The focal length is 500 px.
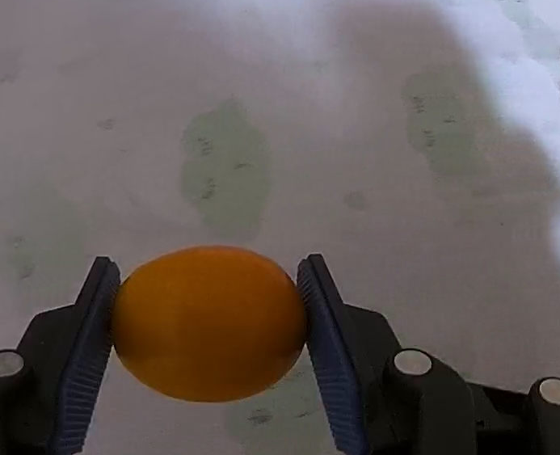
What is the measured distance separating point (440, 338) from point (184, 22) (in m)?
0.213

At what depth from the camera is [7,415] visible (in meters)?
0.065

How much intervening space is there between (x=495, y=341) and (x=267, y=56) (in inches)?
7.56

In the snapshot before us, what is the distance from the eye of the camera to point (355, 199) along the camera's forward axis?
239 mm

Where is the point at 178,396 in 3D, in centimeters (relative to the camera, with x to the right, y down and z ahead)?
(-2.2, 3.9, 10.8)

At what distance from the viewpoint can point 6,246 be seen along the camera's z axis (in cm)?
19.5

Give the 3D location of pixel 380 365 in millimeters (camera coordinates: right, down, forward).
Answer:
(18, 24, 83)

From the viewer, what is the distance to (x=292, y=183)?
235mm

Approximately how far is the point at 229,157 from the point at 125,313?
14.2cm

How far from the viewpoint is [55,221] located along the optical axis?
8.05 inches

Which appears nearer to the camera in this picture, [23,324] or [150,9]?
[23,324]

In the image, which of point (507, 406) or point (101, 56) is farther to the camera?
point (101, 56)

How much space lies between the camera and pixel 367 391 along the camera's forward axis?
78mm

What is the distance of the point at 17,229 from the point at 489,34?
314mm

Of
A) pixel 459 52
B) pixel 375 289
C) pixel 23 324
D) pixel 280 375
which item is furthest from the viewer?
pixel 459 52

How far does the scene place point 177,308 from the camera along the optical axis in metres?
0.099

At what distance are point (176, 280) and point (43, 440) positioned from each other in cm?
4.6

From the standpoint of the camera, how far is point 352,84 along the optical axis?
0.864 ft

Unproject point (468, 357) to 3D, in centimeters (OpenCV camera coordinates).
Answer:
(9.0, 6.4, 22.1)

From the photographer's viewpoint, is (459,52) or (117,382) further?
(459,52)

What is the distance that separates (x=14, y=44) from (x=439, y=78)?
24.7cm

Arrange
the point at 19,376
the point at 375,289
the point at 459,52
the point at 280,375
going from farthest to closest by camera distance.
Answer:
the point at 459,52, the point at 375,289, the point at 280,375, the point at 19,376

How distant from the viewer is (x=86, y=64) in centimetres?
23.5
